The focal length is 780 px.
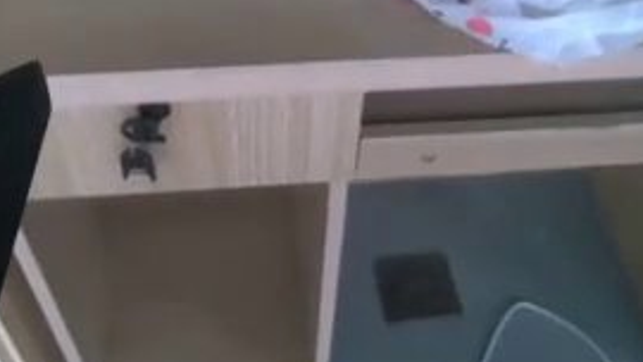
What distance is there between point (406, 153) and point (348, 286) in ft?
1.925

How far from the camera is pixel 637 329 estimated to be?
115.7cm

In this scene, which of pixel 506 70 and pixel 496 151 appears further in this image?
pixel 496 151

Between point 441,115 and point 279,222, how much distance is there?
1.641 feet

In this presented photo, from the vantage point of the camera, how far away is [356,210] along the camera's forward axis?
1.229 m

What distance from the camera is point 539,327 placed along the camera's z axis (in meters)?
1.145

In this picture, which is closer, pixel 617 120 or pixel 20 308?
pixel 617 120

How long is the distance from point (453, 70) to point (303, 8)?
10.7 cm

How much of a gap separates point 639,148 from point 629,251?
601 mm

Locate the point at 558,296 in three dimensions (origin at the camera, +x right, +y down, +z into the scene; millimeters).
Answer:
(338, 165, 1173)

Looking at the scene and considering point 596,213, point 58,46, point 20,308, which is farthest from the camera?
point 596,213

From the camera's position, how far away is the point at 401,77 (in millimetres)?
508

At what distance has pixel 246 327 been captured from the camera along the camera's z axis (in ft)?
3.227

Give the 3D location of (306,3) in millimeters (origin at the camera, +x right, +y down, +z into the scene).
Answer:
(-11, -119, 524)

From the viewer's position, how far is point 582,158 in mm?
629

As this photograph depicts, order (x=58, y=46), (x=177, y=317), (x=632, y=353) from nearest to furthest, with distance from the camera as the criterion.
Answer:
(x=58, y=46), (x=177, y=317), (x=632, y=353)

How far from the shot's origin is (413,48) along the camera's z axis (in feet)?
1.649

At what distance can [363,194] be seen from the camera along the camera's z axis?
124.5 centimetres

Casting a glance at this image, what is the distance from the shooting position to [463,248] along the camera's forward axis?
1203 millimetres

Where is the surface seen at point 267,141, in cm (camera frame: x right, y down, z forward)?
(-4.0, -2.8, 56.1)

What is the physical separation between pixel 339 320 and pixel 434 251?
184mm

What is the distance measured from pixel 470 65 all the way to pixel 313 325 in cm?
47.6

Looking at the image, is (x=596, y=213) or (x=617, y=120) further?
(x=596, y=213)
